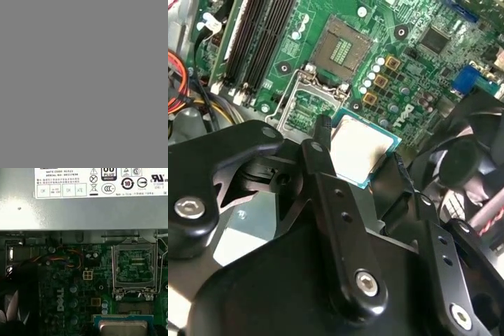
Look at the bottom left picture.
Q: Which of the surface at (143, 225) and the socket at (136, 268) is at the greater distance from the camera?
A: socket at (136, 268)
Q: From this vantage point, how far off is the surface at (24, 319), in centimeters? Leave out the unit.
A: 22.8
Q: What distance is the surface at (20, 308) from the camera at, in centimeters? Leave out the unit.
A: 22.1
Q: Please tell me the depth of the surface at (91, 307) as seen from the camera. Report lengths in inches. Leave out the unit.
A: 11.2
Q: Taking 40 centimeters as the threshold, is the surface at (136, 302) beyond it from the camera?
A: Nope
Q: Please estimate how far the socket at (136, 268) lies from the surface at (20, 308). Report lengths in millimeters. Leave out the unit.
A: 130
